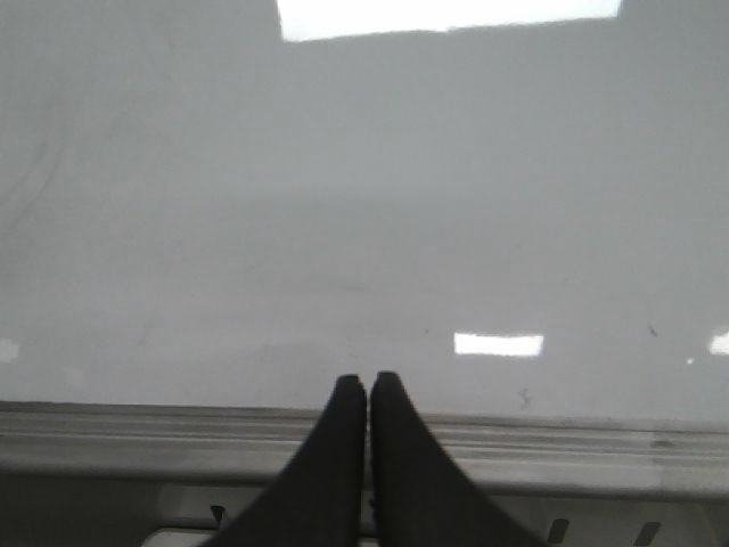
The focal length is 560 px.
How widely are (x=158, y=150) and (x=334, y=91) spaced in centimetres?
5.5

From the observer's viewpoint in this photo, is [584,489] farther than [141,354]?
No

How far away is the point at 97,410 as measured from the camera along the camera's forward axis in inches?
6.32

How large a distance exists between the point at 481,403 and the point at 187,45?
13.4 cm

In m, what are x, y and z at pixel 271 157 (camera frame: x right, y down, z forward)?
(-0.028, -0.030, 0.163)

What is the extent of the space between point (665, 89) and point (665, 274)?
0.164 feet

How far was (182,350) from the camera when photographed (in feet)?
0.531

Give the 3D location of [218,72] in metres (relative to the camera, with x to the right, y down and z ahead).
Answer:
(-0.045, -0.056, 0.166)

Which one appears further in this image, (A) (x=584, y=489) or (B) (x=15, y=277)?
(B) (x=15, y=277)

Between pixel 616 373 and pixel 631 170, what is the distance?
55mm

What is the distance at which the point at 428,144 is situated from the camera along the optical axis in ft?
0.519

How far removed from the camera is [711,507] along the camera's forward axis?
157 mm

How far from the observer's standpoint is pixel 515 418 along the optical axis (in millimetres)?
149

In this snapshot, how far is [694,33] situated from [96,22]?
0.565 ft

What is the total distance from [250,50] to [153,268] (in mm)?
70

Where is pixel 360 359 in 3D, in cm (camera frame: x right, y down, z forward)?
(-0.2, 2.7, 15.6)

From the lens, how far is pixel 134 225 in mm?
166

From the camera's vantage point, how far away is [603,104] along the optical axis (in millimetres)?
154

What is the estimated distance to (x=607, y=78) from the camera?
0.154m

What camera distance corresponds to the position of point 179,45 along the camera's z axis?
167 mm
